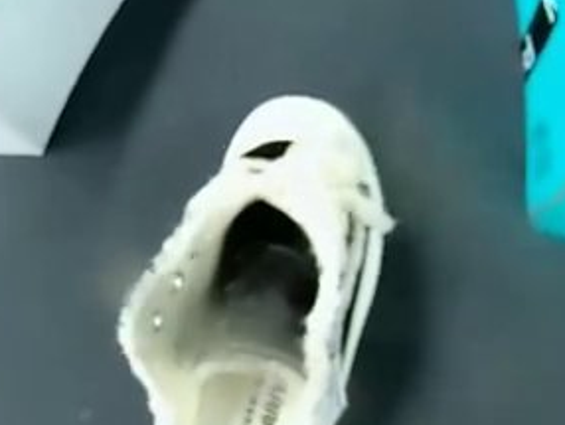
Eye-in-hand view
Determine whether pixel (x=174, y=285) is positioned at a distance of less than 90 millimeters from the camera. Answer yes or no.
No
Where along the depth axis is pixel (x=283, y=123), counting from the camera (mm)?
234 millimeters
From the camera, how far is pixel (x=85, y=26) (mm)?
334 millimeters
